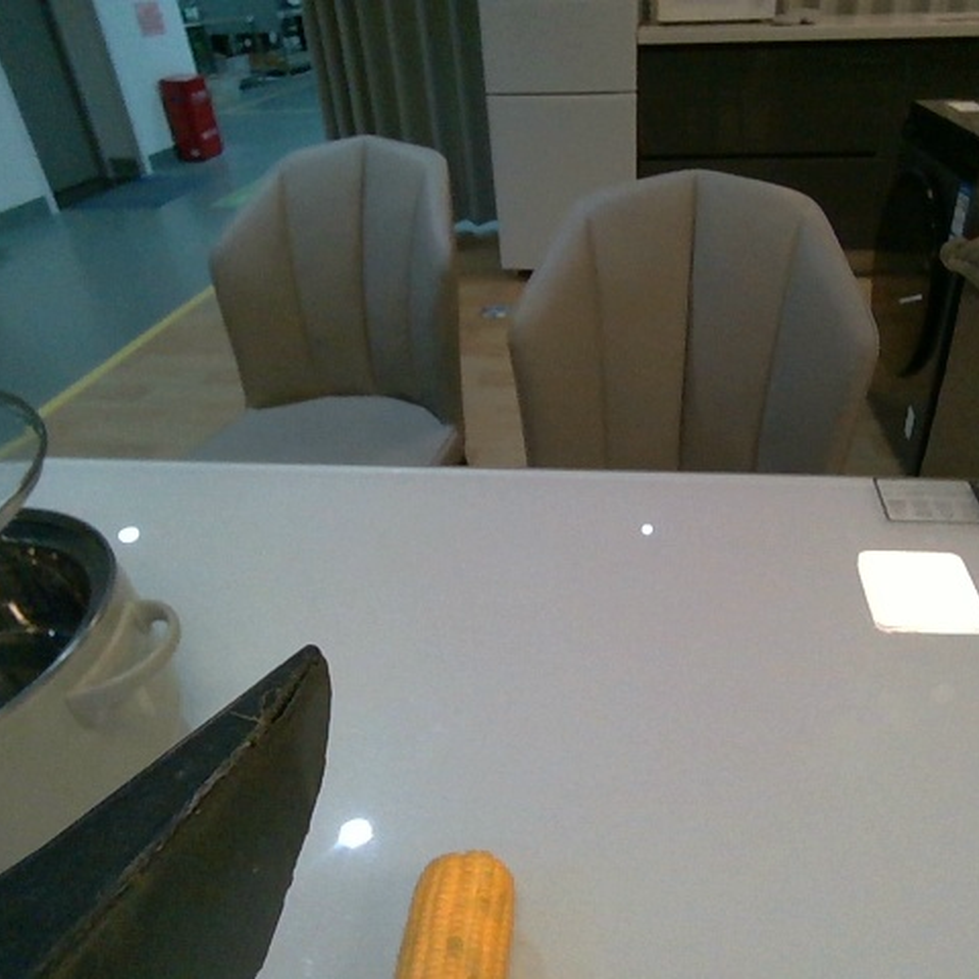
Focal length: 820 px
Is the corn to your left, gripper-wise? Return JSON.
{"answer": true}
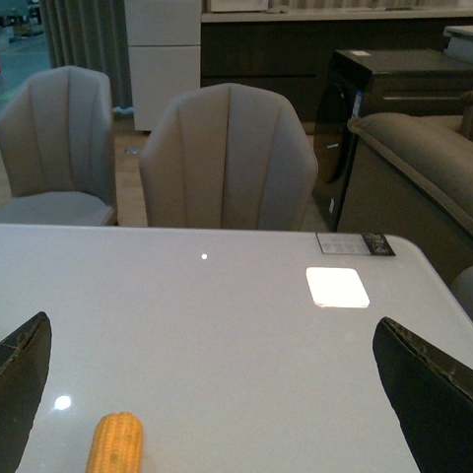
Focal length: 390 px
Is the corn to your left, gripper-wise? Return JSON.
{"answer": true}
